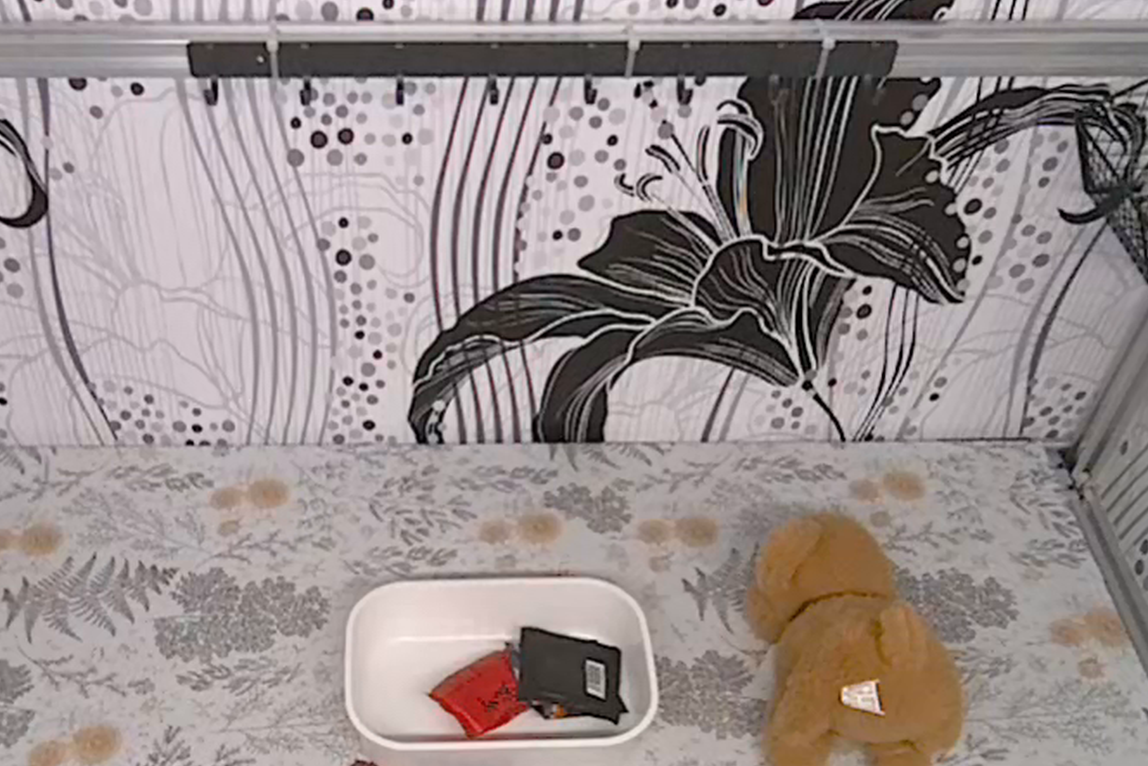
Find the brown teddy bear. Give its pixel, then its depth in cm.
(849, 664), 91.9 cm
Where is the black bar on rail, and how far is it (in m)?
(789, 61), 0.932 m
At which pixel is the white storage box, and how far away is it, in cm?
(400, 637), 107.3 cm
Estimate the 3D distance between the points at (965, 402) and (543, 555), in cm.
45.3
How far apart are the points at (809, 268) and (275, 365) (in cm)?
49.7
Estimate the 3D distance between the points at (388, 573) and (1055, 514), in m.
0.629
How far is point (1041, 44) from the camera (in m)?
0.950
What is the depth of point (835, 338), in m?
1.180
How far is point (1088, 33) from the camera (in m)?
0.949
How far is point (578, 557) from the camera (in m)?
1.159
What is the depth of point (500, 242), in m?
1.104
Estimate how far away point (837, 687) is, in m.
0.928
